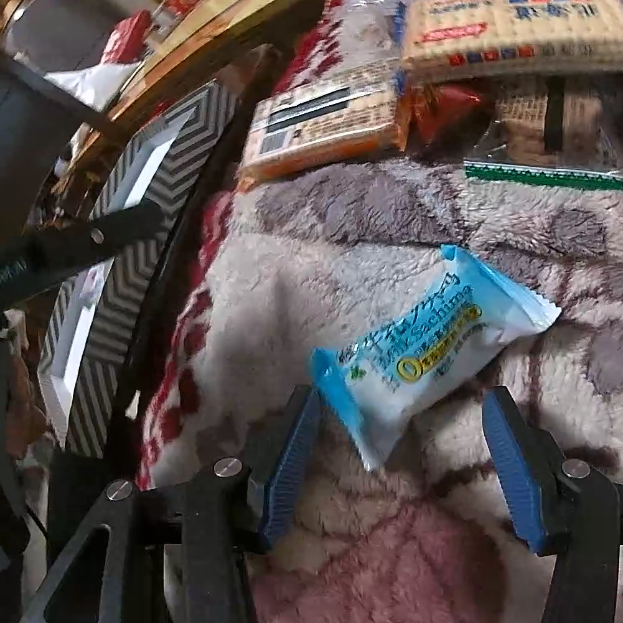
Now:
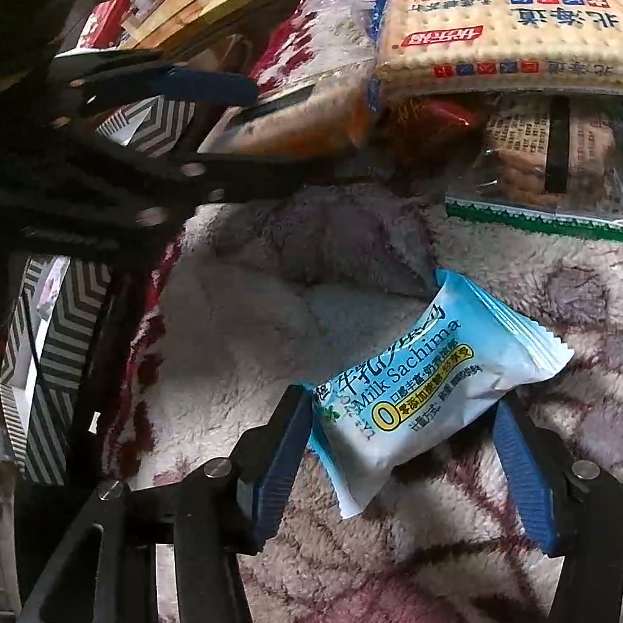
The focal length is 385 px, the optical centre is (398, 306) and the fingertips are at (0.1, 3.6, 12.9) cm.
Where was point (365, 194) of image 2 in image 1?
[396, 167]
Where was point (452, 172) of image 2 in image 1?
[468, 142]
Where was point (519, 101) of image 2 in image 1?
[521, 83]
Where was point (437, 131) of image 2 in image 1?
[454, 109]
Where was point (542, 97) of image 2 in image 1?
[540, 78]
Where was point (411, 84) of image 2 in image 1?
[430, 73]
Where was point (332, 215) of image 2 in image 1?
[369, 185]
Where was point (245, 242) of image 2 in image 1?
[291, 213]
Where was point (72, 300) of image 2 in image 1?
[121, 282]
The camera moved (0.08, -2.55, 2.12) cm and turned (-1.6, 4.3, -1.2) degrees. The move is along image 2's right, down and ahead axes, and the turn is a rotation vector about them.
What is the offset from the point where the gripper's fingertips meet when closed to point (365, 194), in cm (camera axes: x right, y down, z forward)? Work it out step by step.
Same point in image 1: (396, 167)
Lens distortion: too large to triangulate
Depth ≈ 15.1 cm
Right of the camera = (x - centre x) * depth / focal length = (365 - 398) * 15.1 / 385 = -1.3 cm
Down from the camera = (y - centre y) * depth / focal length = (194 - 306) * 15.1 / 385 = -4.4 cm
Offset = (right, down, depth) - fingertips = (-1.3, -4.4, 15.1) - (0.1, 3.6, 12.9) = (-1.4, -8.0, 2.2) cm
Is that point where the fingertips would close? no
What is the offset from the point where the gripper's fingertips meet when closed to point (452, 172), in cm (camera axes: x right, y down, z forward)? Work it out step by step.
Same point in image 1: (468, 142)
Lens distortion: too large to triangulate
Depth ≈ 12.9 cm
Right of the camera ≈ 1.9 cm
Down from the camera ≈ -4.7 cm
Offset = (right, down, depth) - fingertips = (1.9, -4.7, 12.9) - (0.1, 3.6, 12.9) = (1.8, -8.3, 0.0) cm
Is that point where the fingertips would close? no
